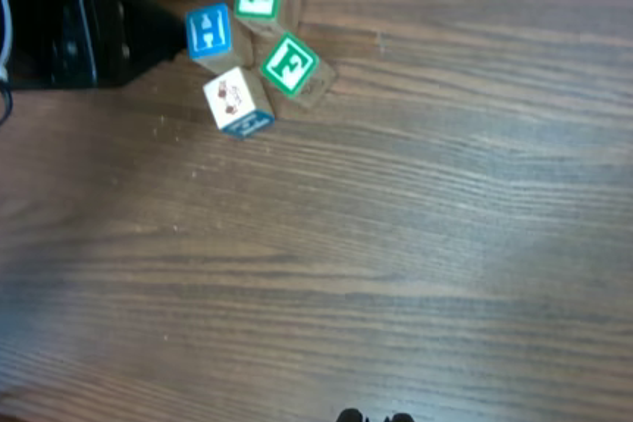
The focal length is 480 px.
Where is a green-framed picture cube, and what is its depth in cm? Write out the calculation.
Pixel: (295, 71)
Opposite edges: (273, 51), (323, 94)
Span in the image = √((323 - 273)² + (94 - 51)²) = 66 px
True span ≈ 3.9 cm
Distance = focal length × true span / span in the image = 480 × 3.9 / 66 = 28.4 cm
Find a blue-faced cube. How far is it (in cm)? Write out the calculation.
Pixel: (218, 36)
Opposite edges: (188, 47), (245, 31)
Span in the image = √((245 - 188)² + (47 - 31)²) = 59 px
True span ≈ 3.9 cm
Distance = focal length × true span / span in the image = 480 × 3.9 / 59 = 31.7 cm
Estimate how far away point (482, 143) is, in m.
0.30
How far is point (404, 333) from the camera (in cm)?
31.5
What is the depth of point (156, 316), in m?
0.36
